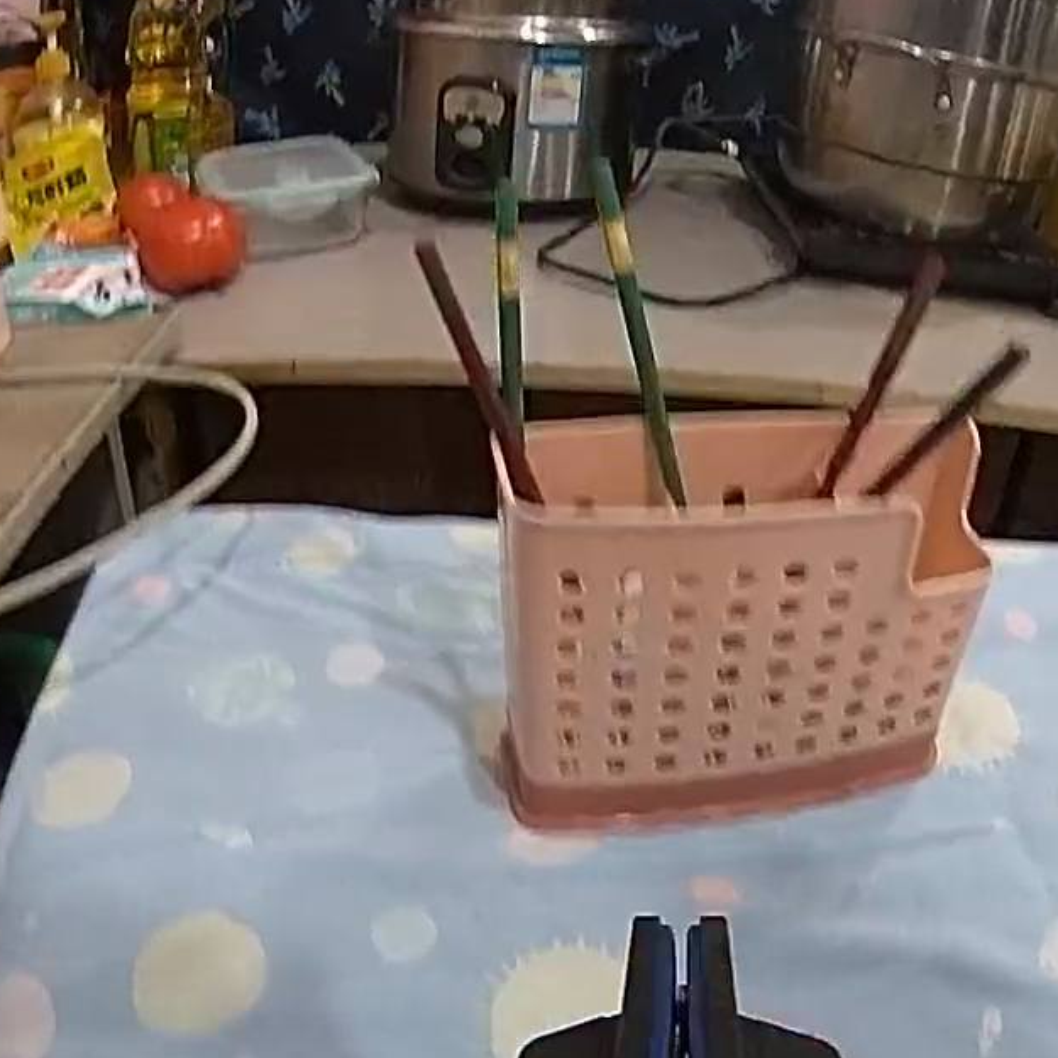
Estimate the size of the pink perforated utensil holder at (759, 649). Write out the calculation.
True size: about 15.9 cm
Opposite edges: (743, 414), (748, 812)
Apparent size = sqrt((748 - 743)^2 + (812 - 414)^2) = 398 px
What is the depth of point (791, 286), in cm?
83.6
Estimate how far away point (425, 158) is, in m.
0.85
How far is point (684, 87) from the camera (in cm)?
110.2
